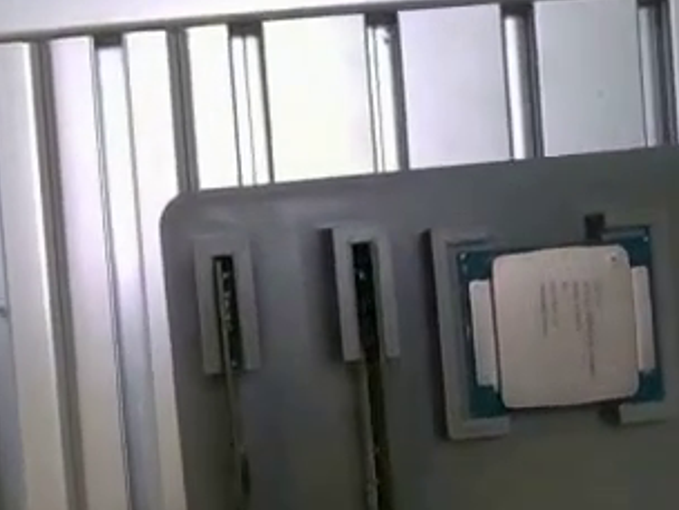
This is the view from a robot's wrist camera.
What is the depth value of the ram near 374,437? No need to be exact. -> 24 centimeters.
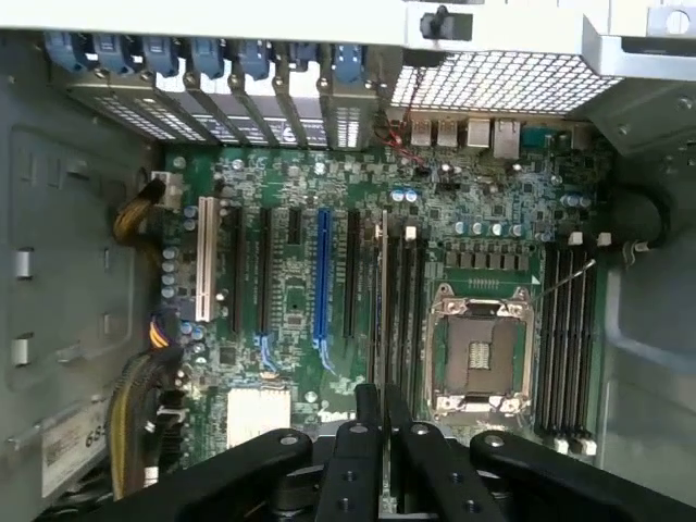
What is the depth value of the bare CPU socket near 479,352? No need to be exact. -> 31 centimeters.
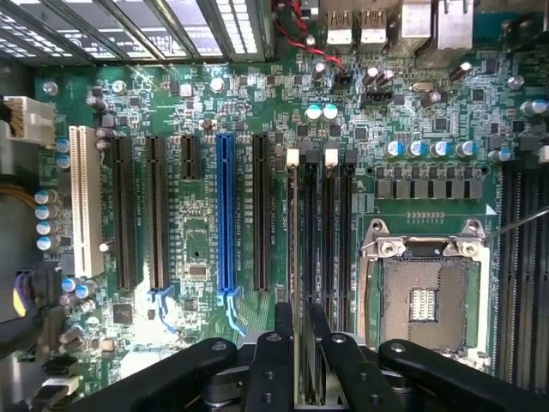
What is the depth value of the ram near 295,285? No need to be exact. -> 20 centimeters.
